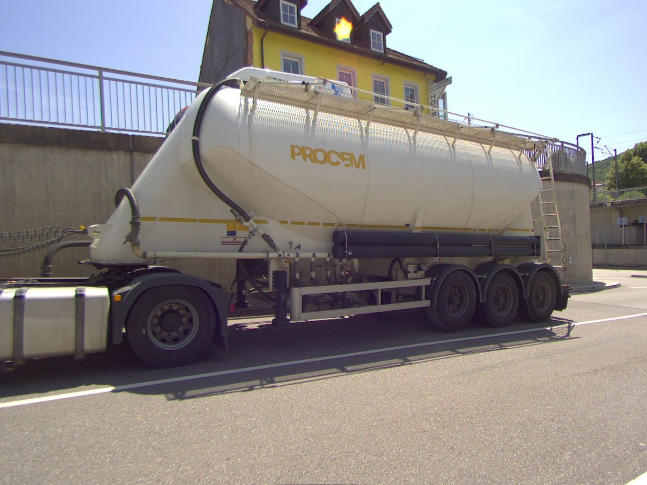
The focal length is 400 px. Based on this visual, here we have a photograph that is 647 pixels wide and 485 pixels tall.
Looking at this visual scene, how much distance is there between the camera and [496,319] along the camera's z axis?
27.3 feet

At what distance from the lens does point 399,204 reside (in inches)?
259

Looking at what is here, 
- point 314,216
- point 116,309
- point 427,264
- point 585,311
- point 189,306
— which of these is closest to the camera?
point 116,309

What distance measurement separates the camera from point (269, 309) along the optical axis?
542 cm

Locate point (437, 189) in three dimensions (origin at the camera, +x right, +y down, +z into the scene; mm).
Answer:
(1989, -885, 6943)

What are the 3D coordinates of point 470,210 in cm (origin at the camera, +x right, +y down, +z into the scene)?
(276, -58, 747)

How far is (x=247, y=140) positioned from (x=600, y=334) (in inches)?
268

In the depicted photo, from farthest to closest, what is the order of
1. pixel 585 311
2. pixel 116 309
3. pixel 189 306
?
pixel 585 311, pixel 189 306, pixel 116 309

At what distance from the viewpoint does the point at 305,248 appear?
19.6 feet

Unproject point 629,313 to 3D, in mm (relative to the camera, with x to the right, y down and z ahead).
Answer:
(7259, 1607, 9420)

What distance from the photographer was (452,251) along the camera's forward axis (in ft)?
23.5

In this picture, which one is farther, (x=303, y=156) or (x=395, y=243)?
(x=395, y=243)

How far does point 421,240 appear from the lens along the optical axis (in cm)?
692

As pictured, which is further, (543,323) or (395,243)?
(543,323)

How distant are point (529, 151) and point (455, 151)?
274 centimetres

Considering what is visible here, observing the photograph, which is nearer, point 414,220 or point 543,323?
point 414,220

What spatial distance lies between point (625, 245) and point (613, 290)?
30.5 m

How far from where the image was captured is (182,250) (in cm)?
536

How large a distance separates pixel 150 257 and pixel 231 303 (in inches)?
50.5

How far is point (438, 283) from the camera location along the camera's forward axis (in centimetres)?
702

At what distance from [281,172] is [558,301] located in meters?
7.06

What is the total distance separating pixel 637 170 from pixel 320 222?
78936 mm

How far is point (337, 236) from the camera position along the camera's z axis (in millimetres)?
6356
